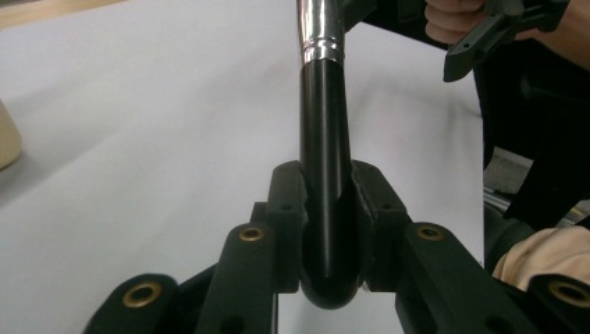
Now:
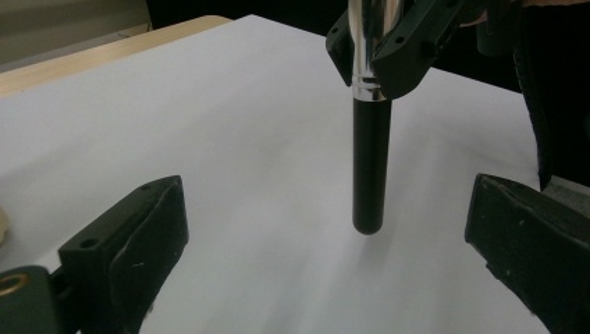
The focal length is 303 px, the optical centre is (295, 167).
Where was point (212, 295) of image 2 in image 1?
[213, 199]
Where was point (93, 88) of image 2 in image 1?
[74, 33]
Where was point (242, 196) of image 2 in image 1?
[232, 128]
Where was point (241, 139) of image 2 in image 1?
[226, 84]
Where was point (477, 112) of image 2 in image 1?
[434, 70]
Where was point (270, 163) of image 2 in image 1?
[254, 103]
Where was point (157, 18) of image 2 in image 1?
out of view
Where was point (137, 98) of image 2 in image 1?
[121, 44]
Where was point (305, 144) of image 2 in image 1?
[284, 89]
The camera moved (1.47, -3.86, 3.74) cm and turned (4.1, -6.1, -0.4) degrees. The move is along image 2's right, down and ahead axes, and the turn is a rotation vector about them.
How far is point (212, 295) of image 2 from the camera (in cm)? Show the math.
Match in image 1: (213, 199)
Lens distortion: small
Corrected for the turn = (213, 199) rotated by (-4.1, 6.1, 0.4) degrees = (246, 220)
Parallax in y = 220 - 295 = -75 px
Pixels from centre = 220 - 167 = 53 px
Depth = (focal length * move down - pixels from centre * move ahead) / parallax = (303 * (-3.86) - 53 * 3.74) / (-75) = (-1169.58 - 198.22) / (-75) = -1367.8 / (-75) = 18.2 cm
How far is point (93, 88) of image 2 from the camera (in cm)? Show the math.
Match in image 1: (74, 33)
Lens distortion: small
Corrected for the turn = (74, 33) rotated by (-4.1, 6.1, 0.4) degrees = (126, 65)
Parallax in x = 126 - 93 = 33 px
Pixels from centre = 126 - 295 = -169 px
Depth = (focal length * move right - pixels from centre * move ahead) / parallax = (303 * 1.47 - (-169) * 3.74) / 33 = (445.41 - (-632.06)) / 33 = 1077.47 / 33 = 32.7 cm
